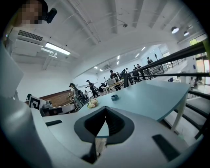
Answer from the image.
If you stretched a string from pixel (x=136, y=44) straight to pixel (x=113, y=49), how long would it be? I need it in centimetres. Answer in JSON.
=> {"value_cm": 145.9}
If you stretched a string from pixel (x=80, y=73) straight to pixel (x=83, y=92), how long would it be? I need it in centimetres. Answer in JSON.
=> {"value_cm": 197.0}
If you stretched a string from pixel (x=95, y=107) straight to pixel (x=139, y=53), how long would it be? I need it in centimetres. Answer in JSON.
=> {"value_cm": 631.6}
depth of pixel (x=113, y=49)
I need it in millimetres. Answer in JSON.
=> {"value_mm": 2483}
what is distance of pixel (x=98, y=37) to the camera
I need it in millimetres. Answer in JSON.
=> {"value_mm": 2184}
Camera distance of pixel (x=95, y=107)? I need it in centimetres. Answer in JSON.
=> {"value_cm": 55.7}
